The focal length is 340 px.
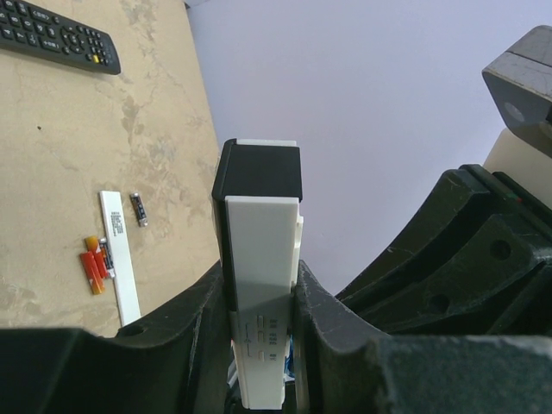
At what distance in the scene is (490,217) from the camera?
129 mm

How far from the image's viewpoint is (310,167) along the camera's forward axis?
2.403 feet

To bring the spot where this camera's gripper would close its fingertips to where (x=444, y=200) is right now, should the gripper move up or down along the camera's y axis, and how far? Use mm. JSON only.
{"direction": "up", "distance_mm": 29}

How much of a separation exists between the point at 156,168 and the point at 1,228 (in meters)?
0.238

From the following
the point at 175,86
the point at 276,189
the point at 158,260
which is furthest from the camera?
the point at 175,86

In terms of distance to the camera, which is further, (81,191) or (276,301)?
(81,191)

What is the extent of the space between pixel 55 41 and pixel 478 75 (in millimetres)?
690

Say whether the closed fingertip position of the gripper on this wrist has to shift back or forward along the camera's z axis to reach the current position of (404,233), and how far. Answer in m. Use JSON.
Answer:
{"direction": "forward", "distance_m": 0.019}

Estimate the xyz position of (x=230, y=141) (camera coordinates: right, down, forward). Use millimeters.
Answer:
(-15, -20, 100)

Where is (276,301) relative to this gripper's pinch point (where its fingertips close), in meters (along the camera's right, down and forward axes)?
(0.006, 0.006, -0.036)

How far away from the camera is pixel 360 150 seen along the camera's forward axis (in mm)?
706

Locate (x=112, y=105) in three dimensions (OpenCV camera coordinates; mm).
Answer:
(-210, -129, 415)

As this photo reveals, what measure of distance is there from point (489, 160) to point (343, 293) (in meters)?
0.096

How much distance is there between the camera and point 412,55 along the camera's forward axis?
26.44 inches

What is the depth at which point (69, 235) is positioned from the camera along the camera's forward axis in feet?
1.031

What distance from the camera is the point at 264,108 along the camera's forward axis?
29.34 inches

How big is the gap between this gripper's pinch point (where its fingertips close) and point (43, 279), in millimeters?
236

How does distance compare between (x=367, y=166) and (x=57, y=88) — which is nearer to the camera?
(x=57, y=88)

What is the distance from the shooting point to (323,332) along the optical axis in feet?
0.233

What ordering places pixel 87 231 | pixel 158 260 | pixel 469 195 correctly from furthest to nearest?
pixel 158 260 > pixel 87 231 > pixel 469 195

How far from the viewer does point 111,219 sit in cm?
36.4

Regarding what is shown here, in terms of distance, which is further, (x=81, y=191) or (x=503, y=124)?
(x=503, y=124)

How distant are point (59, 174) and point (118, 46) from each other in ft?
0.760

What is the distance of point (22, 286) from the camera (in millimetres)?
263

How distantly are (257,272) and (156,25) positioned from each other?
0.611 meters

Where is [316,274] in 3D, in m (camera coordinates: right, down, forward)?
(0.079, 0.144, 0.747)

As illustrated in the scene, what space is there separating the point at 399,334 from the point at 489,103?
0.662 meters
